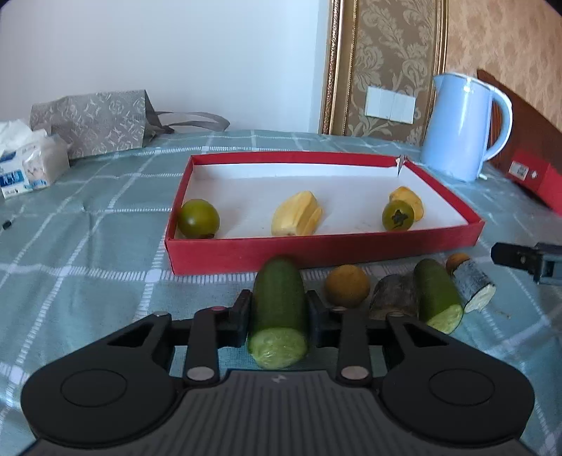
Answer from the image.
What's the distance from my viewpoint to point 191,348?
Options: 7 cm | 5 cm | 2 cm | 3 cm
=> 7 cm
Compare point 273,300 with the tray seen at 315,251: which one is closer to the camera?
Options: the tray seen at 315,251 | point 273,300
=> point 273,300
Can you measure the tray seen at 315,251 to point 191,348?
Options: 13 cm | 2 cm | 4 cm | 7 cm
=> 13 cm
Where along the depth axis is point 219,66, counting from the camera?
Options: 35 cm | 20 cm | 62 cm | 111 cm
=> 62 cm
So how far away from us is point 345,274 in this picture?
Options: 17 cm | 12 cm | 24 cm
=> 17 cm
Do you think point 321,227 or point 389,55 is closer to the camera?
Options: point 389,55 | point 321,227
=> point 321,227
